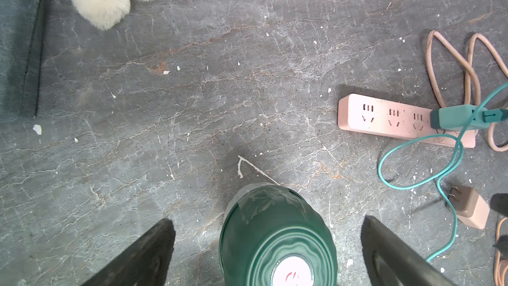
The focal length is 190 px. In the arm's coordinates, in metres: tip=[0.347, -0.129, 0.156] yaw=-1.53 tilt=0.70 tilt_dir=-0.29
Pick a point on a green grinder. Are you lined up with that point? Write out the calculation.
Green grinder: at (276, 240)
Where the gripper would land if it went straight down: (249, 207)
Error right in the picture ~ 0.013 m
Error up in the picture ~ -0.015 m
Picture right, in the arm's axes = (cos(yaw), sin(yaw)) = (cos(-1.53), sin(-1.53)) = (0.041, -0.999)
Picture up, in the arm's axes = (-sin(yaw), cos(yaw)) = (0.999, 0.041)
Move = error right * picture right + error up * picture up = 0.013 * (0.041, -0.999) + (-0.015) * (0.999, 0.041) = (-0.014, -0.014) m
Target = tip + move = (0.347, -0.129) + (-0.014, -0.014) = (0.333, -0.143) m
Length of the move = sqrt((-0.014)**2 + (-0.014)**2) = 0.01980 m
Lined up (within 0.02 m)? 0.01980 < 0.02, so yes
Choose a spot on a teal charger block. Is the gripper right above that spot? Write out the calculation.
Teal charger block: at (453, 117)
Where the gripper would land if it went straight down: (249, 207)
Error right in the picture ~ 0.276 m
Error up in the picture ~ 0.081 m
Picture right, in the arm's axes = (cos(yaw), sin(yaw)) = (cos(-1.53), sin(-1.53)) = (0.041, -0.999)
Picture up, in the arm's axes = (-sin(yaw), cos(yaw)) = (0.999, 0.041)
Move = error right * picture right + error up * picture up = 0.276 * (0.041, -0.999) + 0.081 * (0.999, 0.041) = (0.092, -0.272) m
Target = tip + move = (0.347, -0.129) + (0.092, -0.272) = (0.439, -0.401) m
Length of the move = sqrt(0.092**2 + (-0.272)**2) = 0.287 m
Lined up (within 0.02 m)? 0.287 >= 0.02, so no
